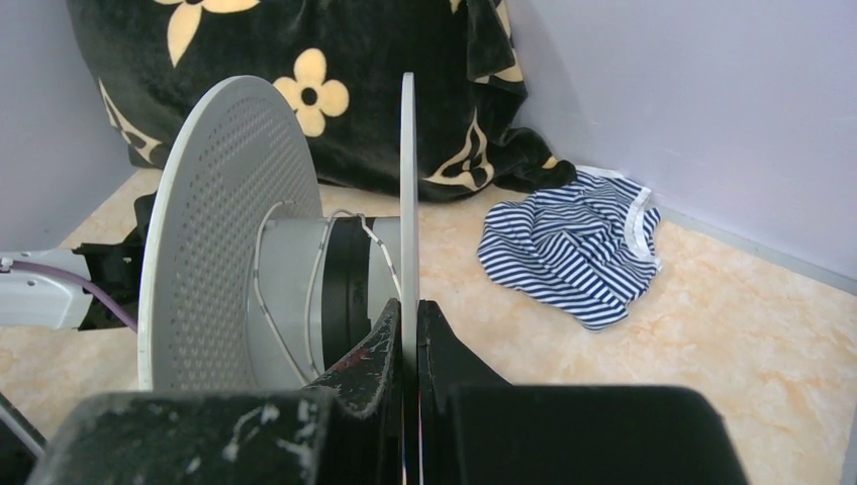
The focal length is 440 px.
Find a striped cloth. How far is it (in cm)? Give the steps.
Location: (566, 247)
Edges: (507, 202), (653, 276)
Size in the image = √((653 − 507)² + (276 − 202)²) = 164 px
True size ≈ 21.5 cm
Depth = focal length × true size ÷ size in the image = 440 × 21.5 ÷ 164 = 57.7 cm
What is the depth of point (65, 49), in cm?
66.5
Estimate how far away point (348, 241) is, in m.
0.169
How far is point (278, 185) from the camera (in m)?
0.184
